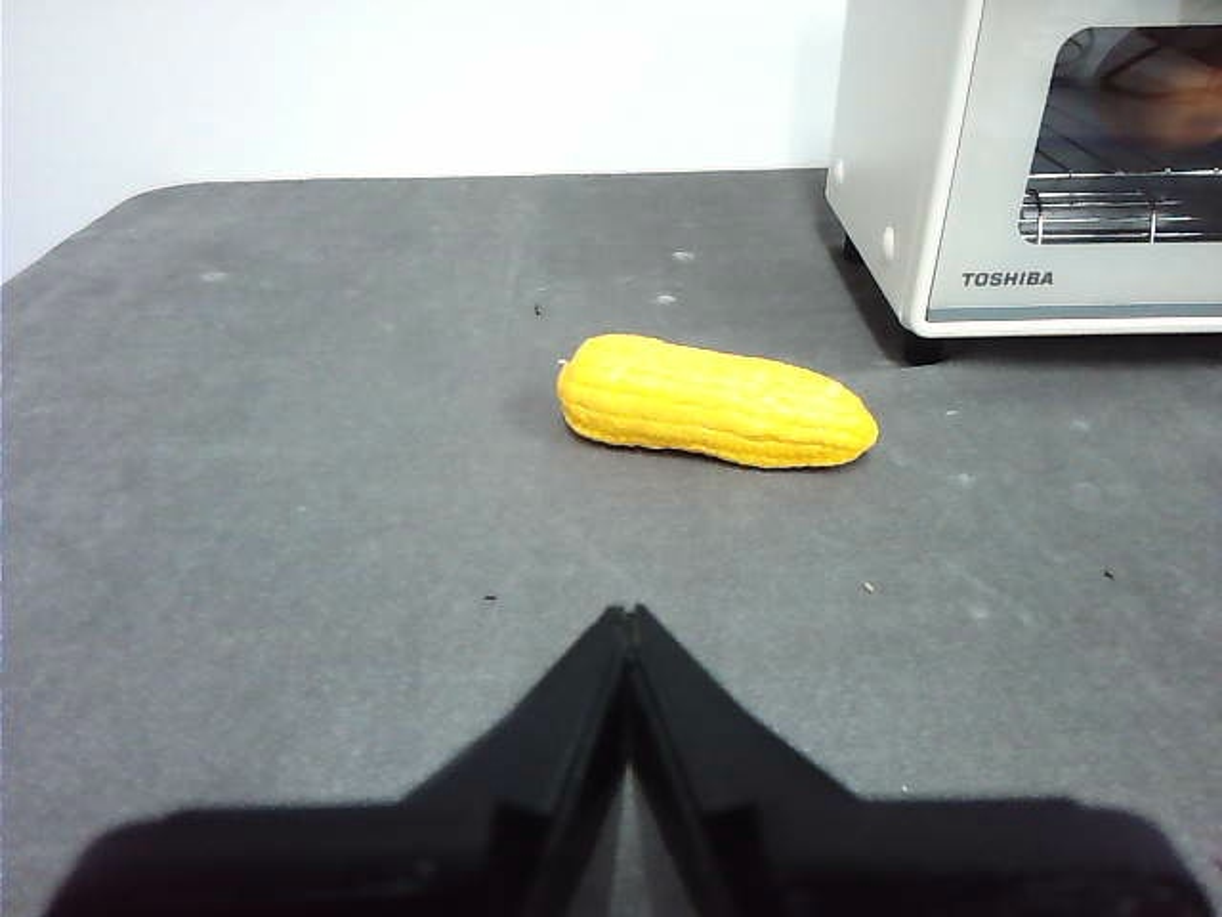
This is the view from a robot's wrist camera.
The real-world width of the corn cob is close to 4.3 centimetres.
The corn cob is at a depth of 35.2 centimetres.
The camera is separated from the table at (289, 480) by 36.4 centimetres.
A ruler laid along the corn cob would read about 13.6 centimetres.
